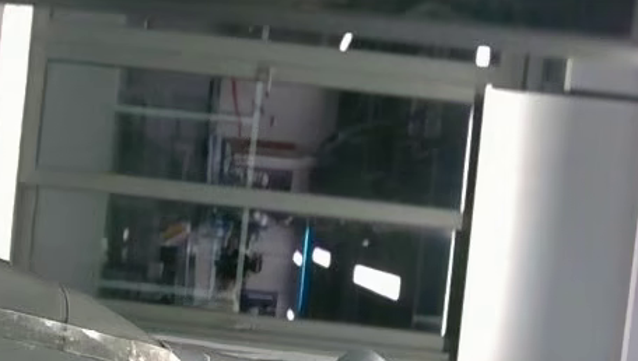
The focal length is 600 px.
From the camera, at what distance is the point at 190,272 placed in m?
2.85

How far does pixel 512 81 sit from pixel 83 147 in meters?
2.05

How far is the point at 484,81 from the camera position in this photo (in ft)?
9.84

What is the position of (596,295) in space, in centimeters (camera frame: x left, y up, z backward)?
(-126.4, -54.0, -291.4)

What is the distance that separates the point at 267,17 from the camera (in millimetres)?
445

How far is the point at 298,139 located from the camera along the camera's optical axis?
2.98m

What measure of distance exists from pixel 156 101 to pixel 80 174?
1.668ft

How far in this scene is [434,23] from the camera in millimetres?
452

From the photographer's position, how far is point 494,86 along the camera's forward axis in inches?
117.99

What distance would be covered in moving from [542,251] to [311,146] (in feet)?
3.84

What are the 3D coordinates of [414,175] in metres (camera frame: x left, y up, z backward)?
(-0.448, 0.015, -3.007)

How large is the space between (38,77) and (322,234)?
61.08 inches

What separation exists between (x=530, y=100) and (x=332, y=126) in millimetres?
909

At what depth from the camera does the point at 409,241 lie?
2.96 metres

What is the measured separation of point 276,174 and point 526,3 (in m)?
2.52

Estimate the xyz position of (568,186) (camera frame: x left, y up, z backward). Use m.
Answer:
(-1.128, -0.040, -2.943)

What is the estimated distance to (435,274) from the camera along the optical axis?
295.6cm

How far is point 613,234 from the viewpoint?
294.3 centimetres
